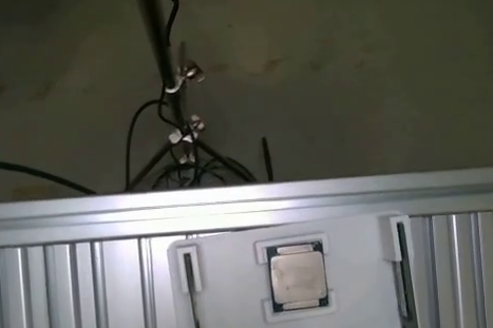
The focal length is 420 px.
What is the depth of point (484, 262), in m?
0.352
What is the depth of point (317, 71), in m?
1.240
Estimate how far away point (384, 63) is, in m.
1.247
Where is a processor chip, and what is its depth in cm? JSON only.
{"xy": [295, 265], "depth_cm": 32.5}
